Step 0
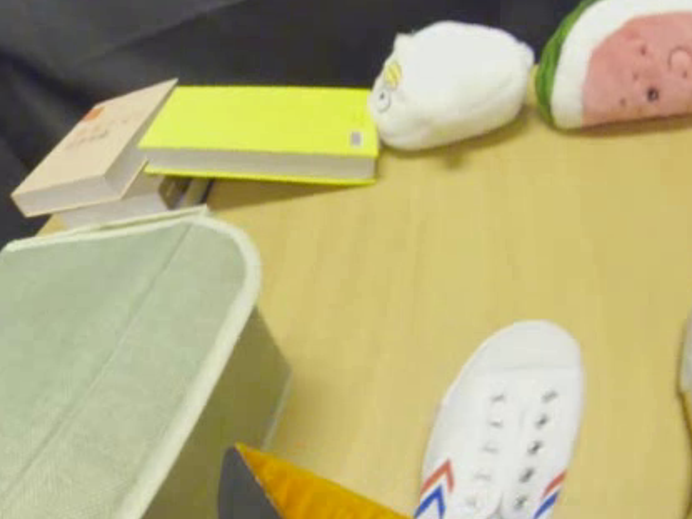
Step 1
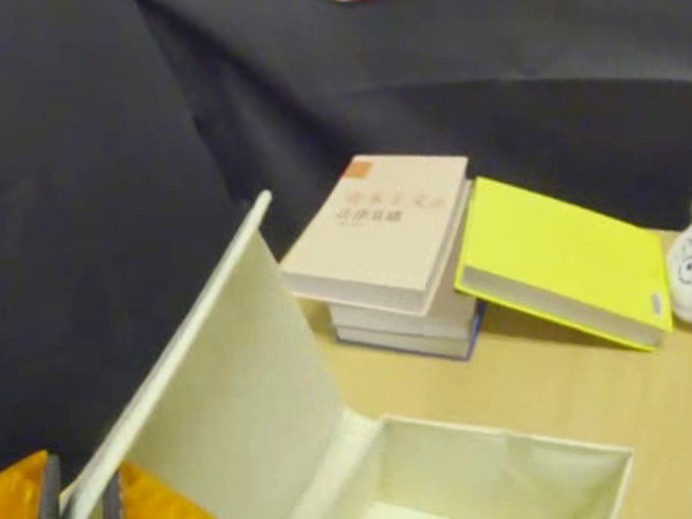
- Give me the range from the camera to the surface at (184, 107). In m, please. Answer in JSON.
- {"result_m": 0.907}
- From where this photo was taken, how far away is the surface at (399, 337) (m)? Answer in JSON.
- {"result_m": 0.604}
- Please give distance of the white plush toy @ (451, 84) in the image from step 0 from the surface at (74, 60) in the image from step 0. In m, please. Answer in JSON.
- {"result_m": 0.665}
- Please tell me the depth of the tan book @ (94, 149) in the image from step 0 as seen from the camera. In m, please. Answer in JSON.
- {"result_m": 0.566}
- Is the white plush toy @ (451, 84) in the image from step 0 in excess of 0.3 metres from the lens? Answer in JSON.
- {"result": true}
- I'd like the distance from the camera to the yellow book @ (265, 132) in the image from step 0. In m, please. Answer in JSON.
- {"result_m": 0.562}
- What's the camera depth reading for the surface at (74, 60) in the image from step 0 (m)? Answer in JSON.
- {"result_m": 0.792}
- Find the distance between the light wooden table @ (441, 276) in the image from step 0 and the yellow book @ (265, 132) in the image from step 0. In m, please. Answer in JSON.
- {"result_m": 0.262}
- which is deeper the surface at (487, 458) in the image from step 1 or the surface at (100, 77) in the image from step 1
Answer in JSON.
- {"result": "surface at (100, 77) in the image from step 1"}
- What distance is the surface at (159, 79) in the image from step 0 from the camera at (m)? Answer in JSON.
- {"result_m": 0.807}
